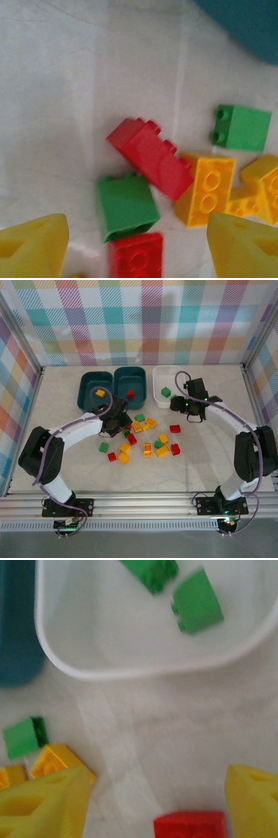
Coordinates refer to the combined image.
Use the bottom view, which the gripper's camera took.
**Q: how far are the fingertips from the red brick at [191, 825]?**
101 millimeters.

